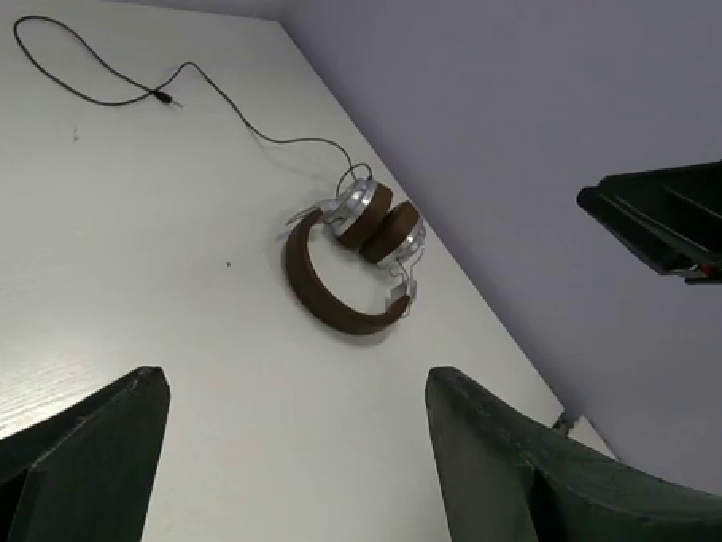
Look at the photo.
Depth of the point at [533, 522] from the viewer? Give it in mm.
76 mm
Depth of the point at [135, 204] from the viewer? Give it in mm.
551 mm
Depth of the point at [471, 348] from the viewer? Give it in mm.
774 mm
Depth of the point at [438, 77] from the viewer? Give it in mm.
856 mm
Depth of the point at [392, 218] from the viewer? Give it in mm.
681 mm
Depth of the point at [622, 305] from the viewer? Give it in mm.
797 mm
